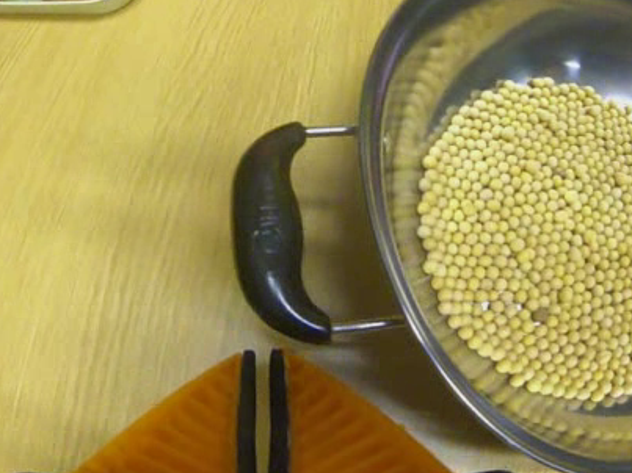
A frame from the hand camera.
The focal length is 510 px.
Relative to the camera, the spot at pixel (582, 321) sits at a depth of 7.7 in.
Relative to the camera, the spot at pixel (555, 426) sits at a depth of 6.3 in.
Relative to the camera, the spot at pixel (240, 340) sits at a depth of 7.5 in.
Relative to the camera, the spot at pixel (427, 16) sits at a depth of 7.0 in.
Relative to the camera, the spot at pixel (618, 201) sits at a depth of 8.6 in.
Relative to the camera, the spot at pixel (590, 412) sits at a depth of 6.9 in.
